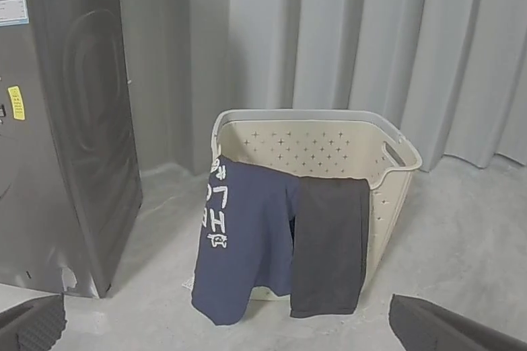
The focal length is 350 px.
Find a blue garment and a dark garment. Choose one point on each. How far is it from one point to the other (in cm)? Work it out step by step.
Blue garment: pixel (246, 237), depth ≈ 55.8 cm
Dark garment: pixel (332, 230), depth ≈ 54.8 cm
Offset in the image plane ≈ 14.1 cm
Depth offset = 55.8 − 54.8 = 1.0 cm
Total distance = √(offset in the image plane² + depth offset²) = √(14.1² + 1.0²) = 14.1 cm
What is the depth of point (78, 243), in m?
0.621
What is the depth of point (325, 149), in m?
0.812
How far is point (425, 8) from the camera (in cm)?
96.8
